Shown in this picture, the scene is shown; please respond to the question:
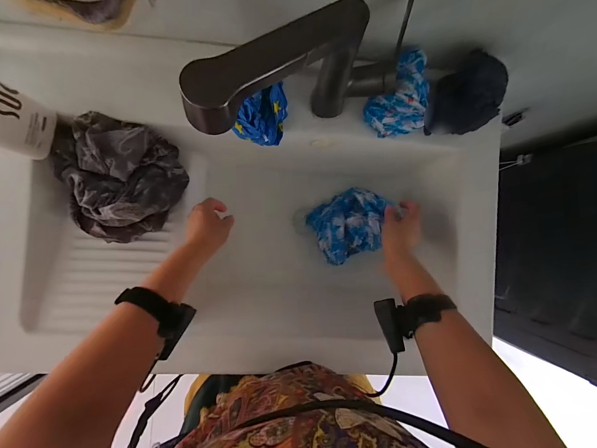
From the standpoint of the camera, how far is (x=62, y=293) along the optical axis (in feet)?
1.46

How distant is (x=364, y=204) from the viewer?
0.53 meters

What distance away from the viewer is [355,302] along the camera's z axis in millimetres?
617

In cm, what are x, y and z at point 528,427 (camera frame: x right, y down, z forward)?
(19.6, 17.2, 23.2)

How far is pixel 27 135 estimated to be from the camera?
0.36 m

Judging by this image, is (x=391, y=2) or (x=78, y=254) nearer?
(x=391, y=2)

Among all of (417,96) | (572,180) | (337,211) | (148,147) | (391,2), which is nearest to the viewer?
(391,2)

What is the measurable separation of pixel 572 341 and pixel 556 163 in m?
0.44

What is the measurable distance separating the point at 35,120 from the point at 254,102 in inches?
11.76

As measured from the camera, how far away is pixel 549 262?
0.69 metres

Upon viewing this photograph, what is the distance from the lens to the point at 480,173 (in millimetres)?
457

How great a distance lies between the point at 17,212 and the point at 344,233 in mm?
516

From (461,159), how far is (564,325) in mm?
528

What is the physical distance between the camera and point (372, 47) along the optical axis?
1.162 feet

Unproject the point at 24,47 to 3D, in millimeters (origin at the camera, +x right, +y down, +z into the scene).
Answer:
(-389, -251, 388)

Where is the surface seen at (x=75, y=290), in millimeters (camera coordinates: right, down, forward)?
(-377, 111, 461)

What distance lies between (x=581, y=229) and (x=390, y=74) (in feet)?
2.13

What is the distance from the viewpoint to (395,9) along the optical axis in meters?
0.32

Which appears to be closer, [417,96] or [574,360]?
[417,96]

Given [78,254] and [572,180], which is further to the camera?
[572,180]

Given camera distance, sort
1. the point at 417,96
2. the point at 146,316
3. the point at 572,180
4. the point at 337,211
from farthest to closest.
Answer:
1. the point at 572,180
2. the point at 337,211
3. the point at 417,96
4. the point at 146,316

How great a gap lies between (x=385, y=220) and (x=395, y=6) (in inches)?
11.69

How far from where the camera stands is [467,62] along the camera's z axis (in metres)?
0.39
